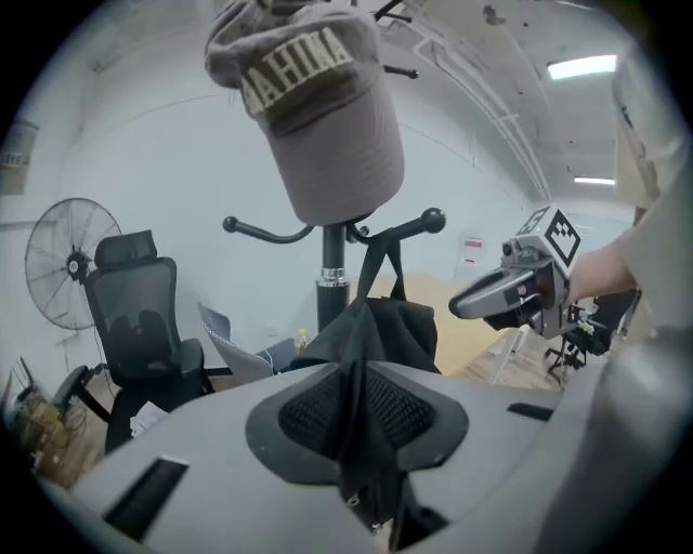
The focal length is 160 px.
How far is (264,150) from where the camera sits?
2.792ft

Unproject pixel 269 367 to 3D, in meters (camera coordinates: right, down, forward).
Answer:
(-0.255, 0.285, 0.454)

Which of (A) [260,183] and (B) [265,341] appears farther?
(B) [265,341]

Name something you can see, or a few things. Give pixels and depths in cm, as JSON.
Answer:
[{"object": "pole", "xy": [334, 285], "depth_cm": 21.4}]

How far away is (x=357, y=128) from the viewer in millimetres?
89

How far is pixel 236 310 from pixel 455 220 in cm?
224.2

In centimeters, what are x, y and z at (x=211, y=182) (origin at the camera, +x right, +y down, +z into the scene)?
(-89.4, -63.0, 78.5)

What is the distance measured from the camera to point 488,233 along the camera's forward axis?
185.3 cm

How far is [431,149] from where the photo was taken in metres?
1.26

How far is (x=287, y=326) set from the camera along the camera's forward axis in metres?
1.19

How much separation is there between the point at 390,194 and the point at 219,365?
5.461ft

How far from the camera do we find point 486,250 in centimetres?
145.6

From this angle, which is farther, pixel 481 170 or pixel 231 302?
pixel 481 170

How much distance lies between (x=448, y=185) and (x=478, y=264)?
90.4 cm

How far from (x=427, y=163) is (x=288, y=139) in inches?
68.59

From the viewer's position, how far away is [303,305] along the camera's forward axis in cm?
120.2

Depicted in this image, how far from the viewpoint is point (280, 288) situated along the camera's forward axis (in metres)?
1.11

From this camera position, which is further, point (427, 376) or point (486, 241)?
point (486, 241)
